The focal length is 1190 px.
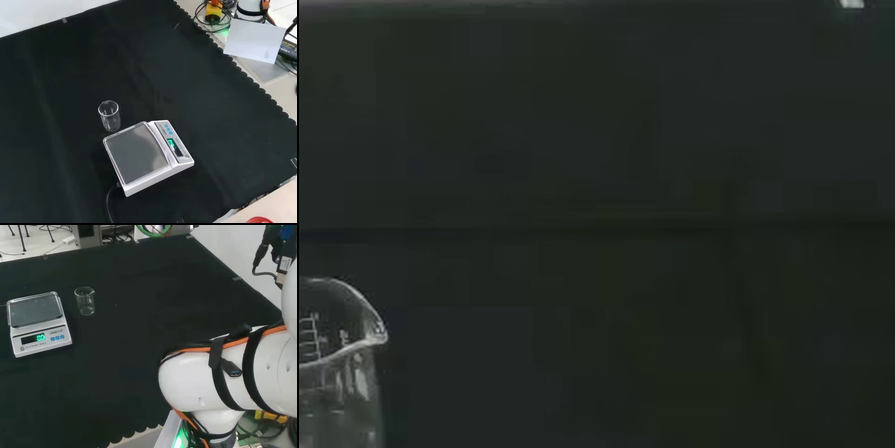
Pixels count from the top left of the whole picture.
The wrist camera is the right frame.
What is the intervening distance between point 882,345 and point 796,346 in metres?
0.052

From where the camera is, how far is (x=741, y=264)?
78.0 cm

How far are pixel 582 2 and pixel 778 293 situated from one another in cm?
38.7

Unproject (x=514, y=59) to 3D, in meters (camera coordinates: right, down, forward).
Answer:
(-0.067, -0.132, 0.966)

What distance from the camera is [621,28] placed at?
3.314 feet

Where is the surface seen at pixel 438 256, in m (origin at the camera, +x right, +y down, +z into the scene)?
(-0.103, 0.021, 0.775)

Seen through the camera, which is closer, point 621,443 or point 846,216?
point 621,443

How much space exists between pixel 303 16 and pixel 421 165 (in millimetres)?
240

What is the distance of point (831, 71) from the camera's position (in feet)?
3.170

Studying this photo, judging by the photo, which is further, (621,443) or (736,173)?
(736,173)

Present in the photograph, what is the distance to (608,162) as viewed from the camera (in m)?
0.862

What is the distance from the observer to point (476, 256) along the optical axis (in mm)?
777

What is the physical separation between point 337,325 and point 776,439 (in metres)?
0.249

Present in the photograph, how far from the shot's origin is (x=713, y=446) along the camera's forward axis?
659 millimetres

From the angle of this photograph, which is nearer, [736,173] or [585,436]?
[585,436]

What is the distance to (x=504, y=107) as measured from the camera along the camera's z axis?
914 mm

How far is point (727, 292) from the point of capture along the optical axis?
75.9 centimetres

